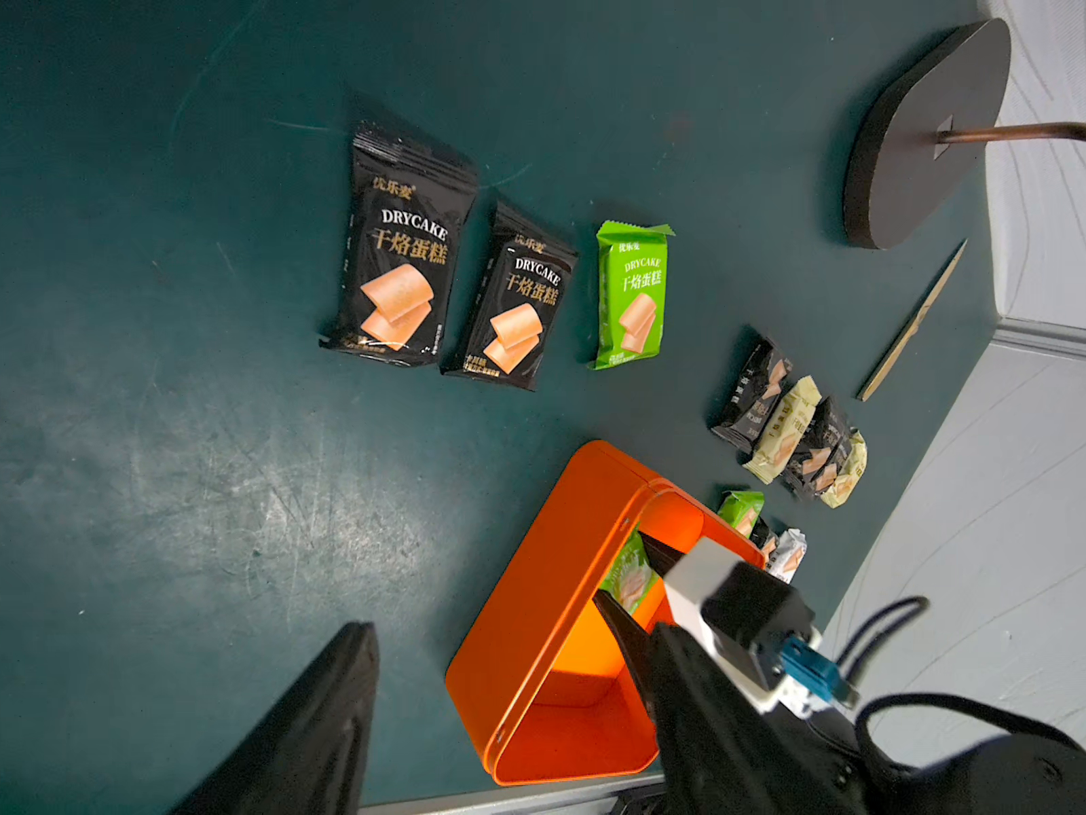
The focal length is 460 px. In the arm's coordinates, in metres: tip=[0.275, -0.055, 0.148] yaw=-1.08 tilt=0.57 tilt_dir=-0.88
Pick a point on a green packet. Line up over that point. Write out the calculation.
Green packet: at (632, 247)
Spot straight below the gripper: (353, 419)
Offset right in the image ≈ 0.148 m
Offset up in the image ≈ 0.064 m
Image right, in the arm's axes = (cos(yaw), sin(yaw)) = (cos(-1.08), sin(-1.08)) = (0.471, -0.882)
Image up, in the arm's axes = (-sin(yaw), cos(yaw)) = (0.882, 0.471)
Move = offset right × image right + offset up × image up = 0.148 × (0.471, -0.882) + 0.064 × (0.882, 0.471) = (0.126, -0.100) m
Target = tip + move = (0.275, -0.055) + (0.126, -0.100) = (0.401, -0.155) m
Length of the move = √(0.126² + (-0.100)²) = 0.161 m
Lined up to begin with (within 0.02 m)? 0.161 ≥ 0.02, so no
